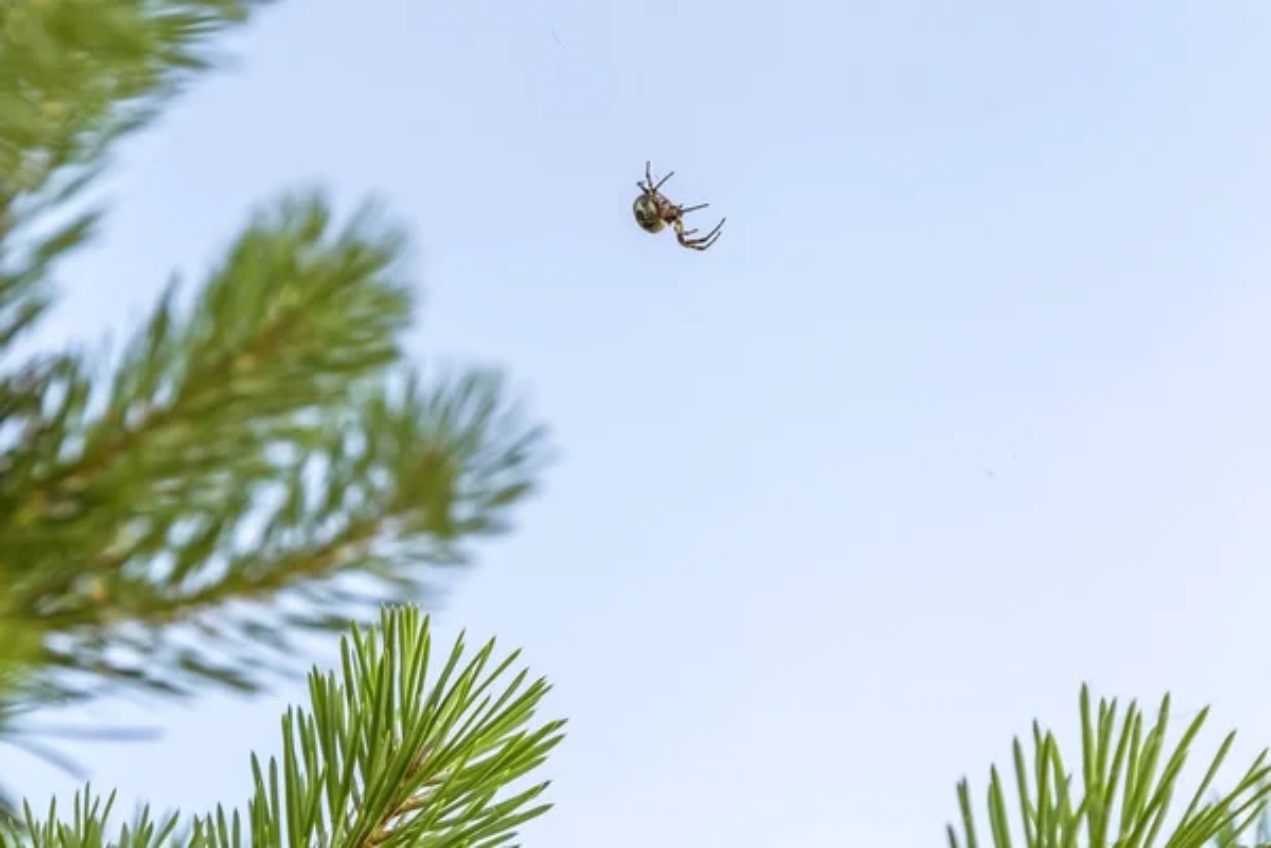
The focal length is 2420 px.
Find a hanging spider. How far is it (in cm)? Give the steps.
Pixel: (668, 213)
Edge pixels: (636, 183), (710, 244)
Apparent span = √((710 − 636)² + (244 − 183)²) = 96 px
Actual span ≈ 1.7 cm
Depth = focal length × actual span ÷ apparent span = 2420 × 1.7 ÷ 96 = 42.9 cm
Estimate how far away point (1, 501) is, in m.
0.221
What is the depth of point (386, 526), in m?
0.235
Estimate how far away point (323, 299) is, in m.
0.226
